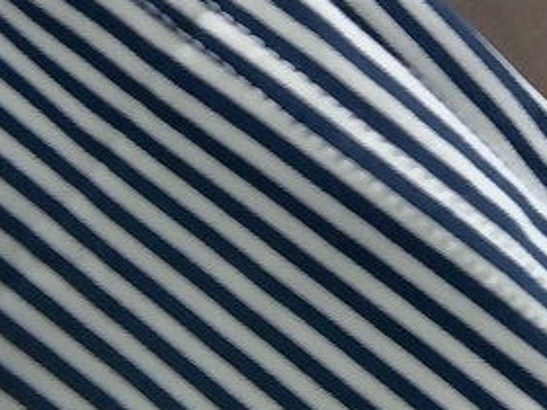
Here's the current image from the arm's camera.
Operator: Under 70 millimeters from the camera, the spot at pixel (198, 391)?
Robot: no
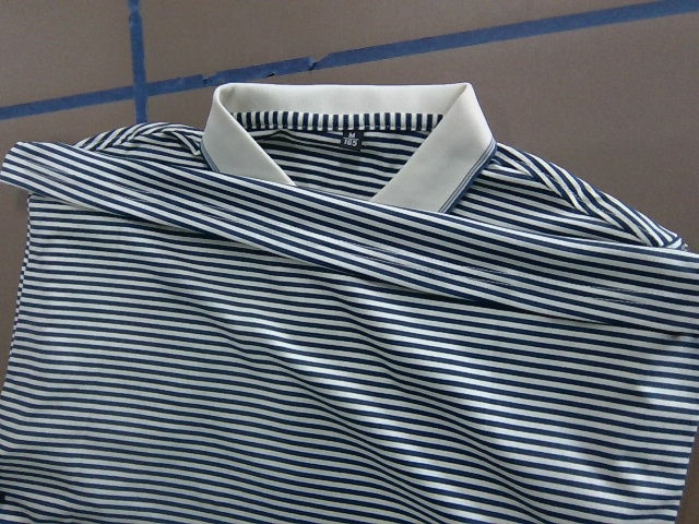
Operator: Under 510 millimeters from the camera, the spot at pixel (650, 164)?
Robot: yes
